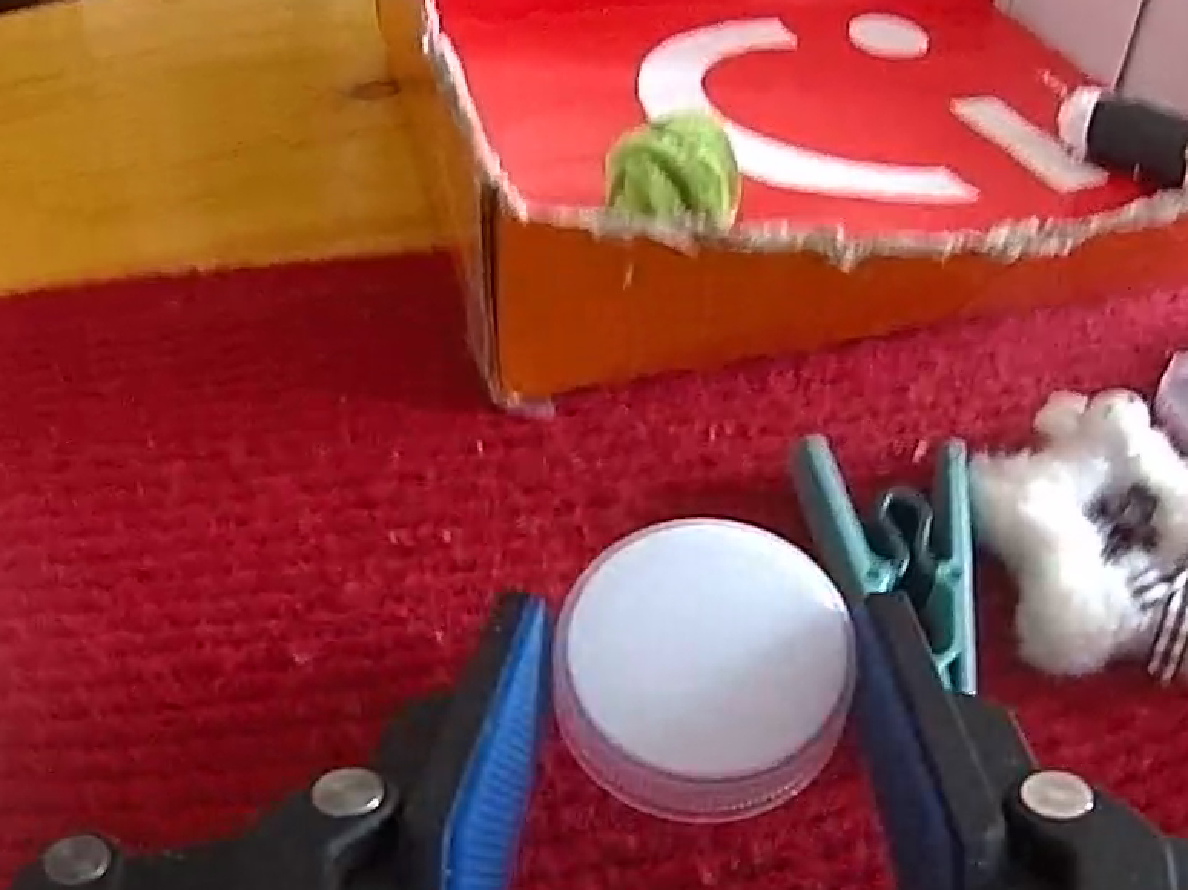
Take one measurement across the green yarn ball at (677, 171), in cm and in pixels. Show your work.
Real span: about 2.9 cm
Edges: (605, 169), (738, 173)
Span in pixels = sqrt((738 - 605)^2 + (173 - 169)^2) = 133 px
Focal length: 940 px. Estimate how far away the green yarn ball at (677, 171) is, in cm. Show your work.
Distance = focal length * real span / span in pixels = 940 * 2.9 / 133 = 20.5 cm
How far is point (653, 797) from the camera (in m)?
0.107
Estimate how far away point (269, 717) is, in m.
0.129
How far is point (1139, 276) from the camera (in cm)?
22.7
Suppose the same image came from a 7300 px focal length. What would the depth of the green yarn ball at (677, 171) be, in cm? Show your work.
Distance = focal length * real span / span in pixels = 7300 * 2.9 / 133 = 159.2 cm
